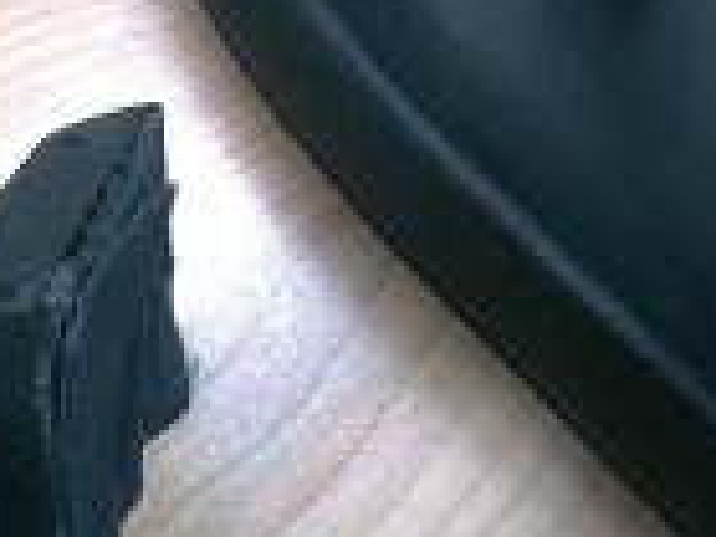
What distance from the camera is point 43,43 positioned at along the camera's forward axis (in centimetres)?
14.4

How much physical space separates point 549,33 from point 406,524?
63 millimetres

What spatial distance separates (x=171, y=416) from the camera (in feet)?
0.43

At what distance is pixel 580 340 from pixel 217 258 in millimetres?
46

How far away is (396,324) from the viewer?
0.464ft

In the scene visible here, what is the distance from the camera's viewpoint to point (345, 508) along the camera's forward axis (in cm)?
13.4

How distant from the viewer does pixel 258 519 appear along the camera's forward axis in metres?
0.13

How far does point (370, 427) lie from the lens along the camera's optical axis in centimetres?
13.7

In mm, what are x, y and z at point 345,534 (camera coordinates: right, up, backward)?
(-1, -31, -133)

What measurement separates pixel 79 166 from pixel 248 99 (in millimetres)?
60

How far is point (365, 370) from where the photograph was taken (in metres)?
0.14

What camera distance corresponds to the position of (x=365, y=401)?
138 millimetres

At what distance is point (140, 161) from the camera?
0.09m

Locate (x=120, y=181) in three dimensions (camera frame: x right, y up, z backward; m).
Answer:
(-0.019, 0.007, -0.089)

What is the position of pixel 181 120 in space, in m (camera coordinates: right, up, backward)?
(-0.023, 0.020, -0.144)

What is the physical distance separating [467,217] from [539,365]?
0.75 inches

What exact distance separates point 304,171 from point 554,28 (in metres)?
0.04
